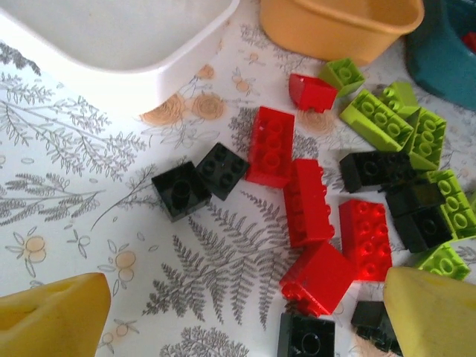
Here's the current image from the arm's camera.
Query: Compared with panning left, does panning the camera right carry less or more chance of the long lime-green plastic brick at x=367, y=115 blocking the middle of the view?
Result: more
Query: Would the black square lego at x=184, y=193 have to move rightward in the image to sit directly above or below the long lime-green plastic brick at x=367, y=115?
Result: yes
